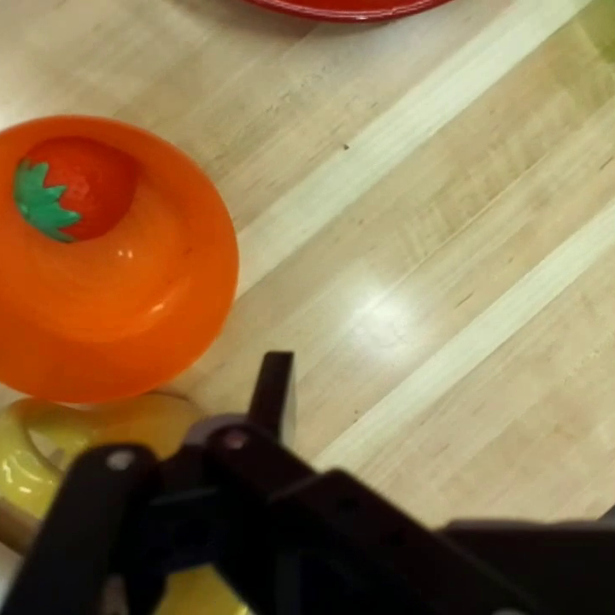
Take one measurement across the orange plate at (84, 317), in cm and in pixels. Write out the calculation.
Physical size ≈ 11.4 cm
Opposite edges: (79, 116), (79, 402)
Size in pixels = 402 − 116 = 286 px
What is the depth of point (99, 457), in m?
0.104
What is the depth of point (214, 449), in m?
0.110
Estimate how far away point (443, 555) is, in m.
0.077
